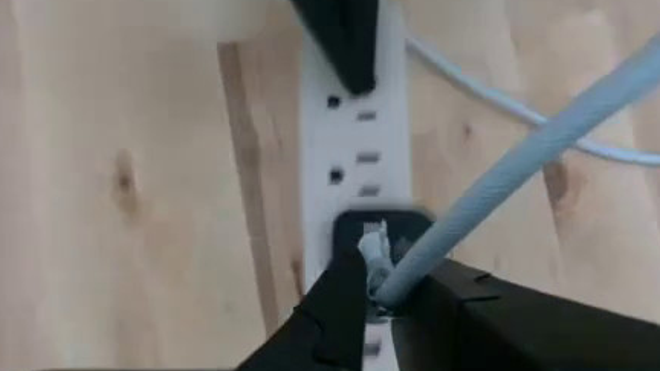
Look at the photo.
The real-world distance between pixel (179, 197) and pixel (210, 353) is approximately 7 cm.
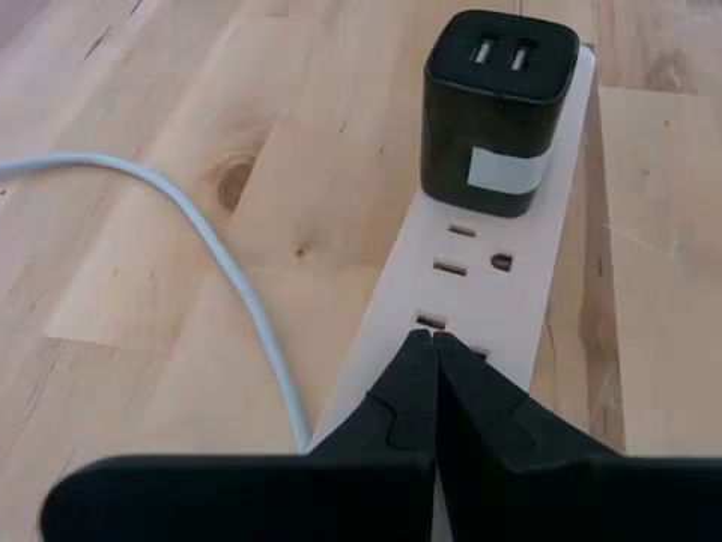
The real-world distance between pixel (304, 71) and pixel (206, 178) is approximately 7 cm.
